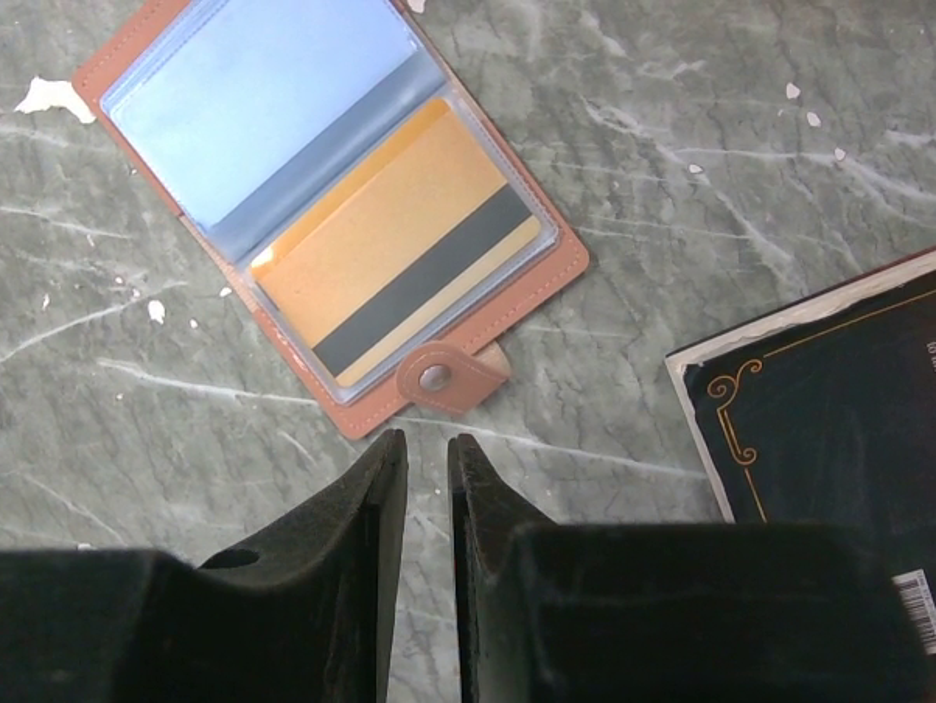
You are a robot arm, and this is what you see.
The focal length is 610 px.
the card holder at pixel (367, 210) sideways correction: left: 2.4 centimetres
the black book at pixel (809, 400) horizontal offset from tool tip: right: 11.1 centimetres
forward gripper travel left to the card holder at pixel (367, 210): 8.5 centimetres
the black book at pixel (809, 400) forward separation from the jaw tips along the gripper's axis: 2.7 centimetres
